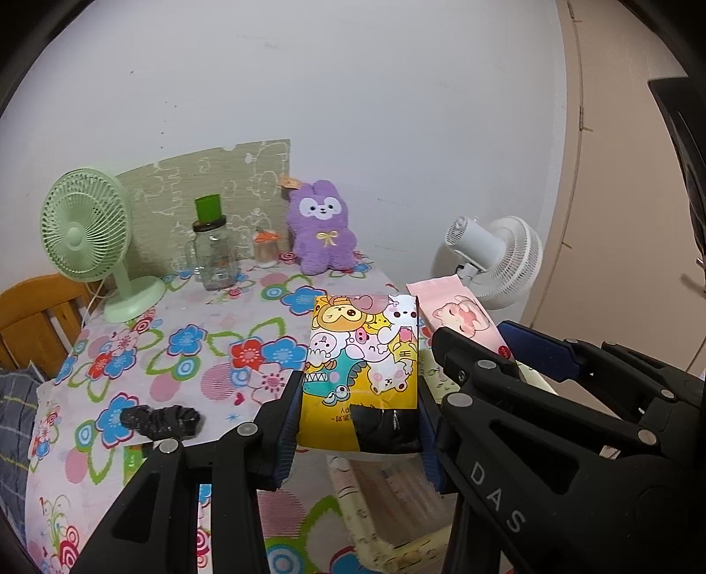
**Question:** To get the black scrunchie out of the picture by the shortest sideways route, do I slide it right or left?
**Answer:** left

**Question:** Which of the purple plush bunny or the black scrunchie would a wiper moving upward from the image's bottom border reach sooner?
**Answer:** the black scrunchie

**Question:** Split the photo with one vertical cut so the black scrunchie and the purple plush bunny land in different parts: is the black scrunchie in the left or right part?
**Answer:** left

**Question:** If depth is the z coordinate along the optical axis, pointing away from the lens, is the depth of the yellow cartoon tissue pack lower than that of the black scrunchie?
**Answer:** yes

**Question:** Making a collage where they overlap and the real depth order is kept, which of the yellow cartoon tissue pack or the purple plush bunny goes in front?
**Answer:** the yellow cartoon tissue pack

